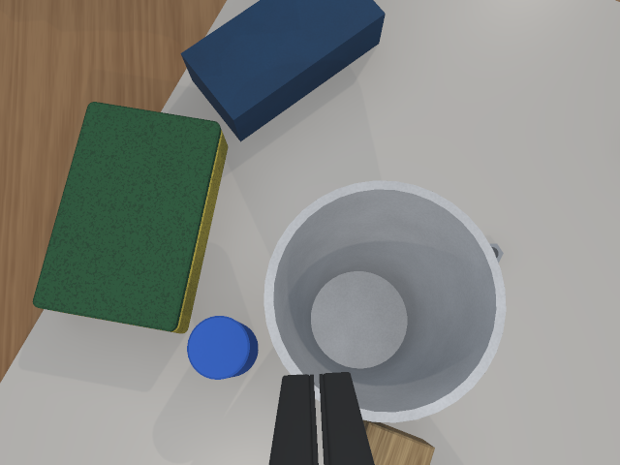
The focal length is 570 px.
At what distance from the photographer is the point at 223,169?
29.2 centimetres

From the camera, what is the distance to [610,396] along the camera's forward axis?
0.882ft

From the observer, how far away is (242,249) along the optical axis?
28.5cm

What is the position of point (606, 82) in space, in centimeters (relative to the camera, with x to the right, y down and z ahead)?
(15.9, -8.0, 30.4)

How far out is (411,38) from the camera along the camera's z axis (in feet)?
1.020

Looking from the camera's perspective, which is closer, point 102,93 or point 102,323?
point 102,323

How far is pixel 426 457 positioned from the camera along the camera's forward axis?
0.774ft

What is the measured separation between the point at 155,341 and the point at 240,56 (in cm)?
14.5

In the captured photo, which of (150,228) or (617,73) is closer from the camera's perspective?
(150,228)

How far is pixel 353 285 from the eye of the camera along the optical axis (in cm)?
27.7

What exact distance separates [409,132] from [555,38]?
0.324 ft

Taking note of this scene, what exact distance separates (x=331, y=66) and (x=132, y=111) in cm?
10.3

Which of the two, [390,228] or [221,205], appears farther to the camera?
[221,205]

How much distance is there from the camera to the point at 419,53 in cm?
30.9

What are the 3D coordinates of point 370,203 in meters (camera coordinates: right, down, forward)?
(0.021, -0.010, 0.195)

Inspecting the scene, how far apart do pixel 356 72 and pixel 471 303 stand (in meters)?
0.160

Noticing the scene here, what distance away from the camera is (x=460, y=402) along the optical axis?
0.269 m
